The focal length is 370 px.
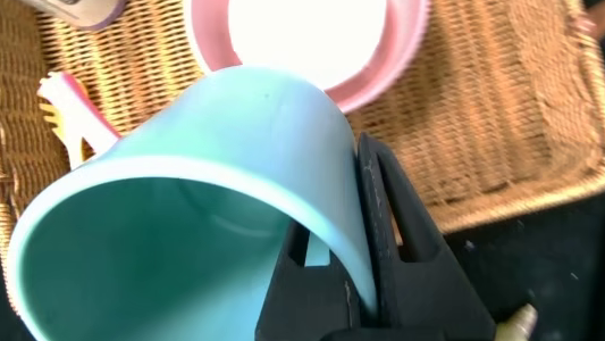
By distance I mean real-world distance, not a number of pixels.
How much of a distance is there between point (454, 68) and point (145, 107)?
0.836ft

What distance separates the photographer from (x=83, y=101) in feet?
0.986

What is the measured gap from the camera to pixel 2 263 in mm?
329

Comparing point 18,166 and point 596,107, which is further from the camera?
point 18,166

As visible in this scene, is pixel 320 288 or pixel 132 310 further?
pixel 132 310

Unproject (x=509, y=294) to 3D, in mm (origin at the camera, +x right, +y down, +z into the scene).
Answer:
(158, 95, 273)

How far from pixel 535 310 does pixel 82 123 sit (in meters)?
0.380

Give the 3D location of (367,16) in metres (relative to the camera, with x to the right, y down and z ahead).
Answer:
(0.043, -0.102, 0.239)

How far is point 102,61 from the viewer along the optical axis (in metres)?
0.319

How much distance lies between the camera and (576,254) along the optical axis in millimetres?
269

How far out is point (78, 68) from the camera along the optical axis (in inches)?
12.64

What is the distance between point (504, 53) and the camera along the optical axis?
0.913 ft

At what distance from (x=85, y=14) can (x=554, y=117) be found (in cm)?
36.5

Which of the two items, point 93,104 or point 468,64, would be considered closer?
point 468,64

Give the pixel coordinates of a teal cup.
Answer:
[188, 221]

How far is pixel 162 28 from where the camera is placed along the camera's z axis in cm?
31.3

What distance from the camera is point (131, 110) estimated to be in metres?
0.315

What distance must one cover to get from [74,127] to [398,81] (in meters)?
0.265
